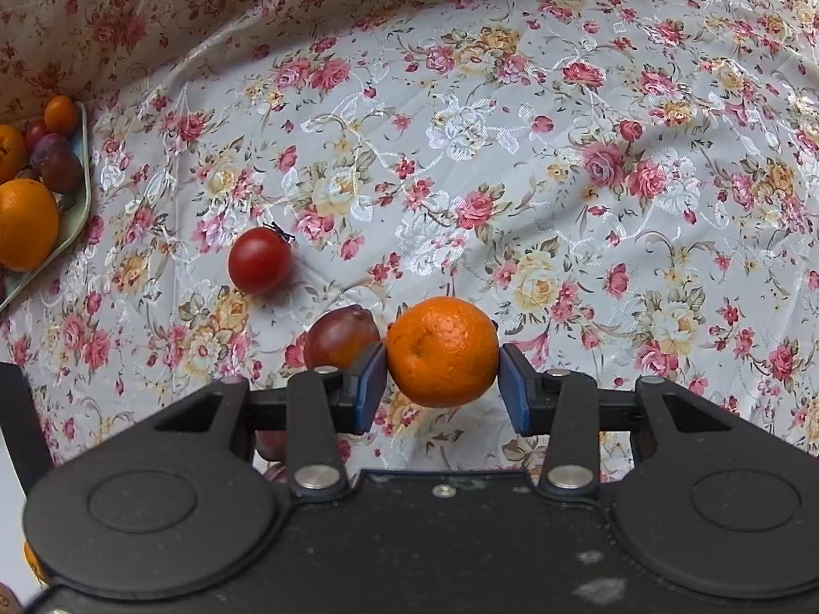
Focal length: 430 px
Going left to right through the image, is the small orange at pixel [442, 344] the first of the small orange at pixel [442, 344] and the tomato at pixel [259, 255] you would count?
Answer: no
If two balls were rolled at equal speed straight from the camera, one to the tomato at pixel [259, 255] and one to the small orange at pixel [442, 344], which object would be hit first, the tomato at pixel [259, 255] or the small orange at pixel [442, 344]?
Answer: the small orange
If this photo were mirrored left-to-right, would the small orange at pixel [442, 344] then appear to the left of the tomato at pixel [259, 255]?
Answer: yes
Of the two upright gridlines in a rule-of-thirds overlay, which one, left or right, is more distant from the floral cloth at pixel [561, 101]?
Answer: left
